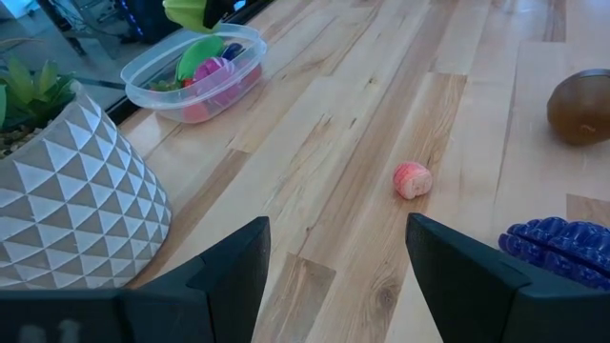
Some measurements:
With respect to the gripper tips, the lateral displacement of the brown fruit is 18.7 cm right.
In the wrist camera frame, the gripper points at the brown fruit by going up.
Ignoring sideways offset, the brown fruit is ahead of the fingertips along the approach axis by 13.3 cm.
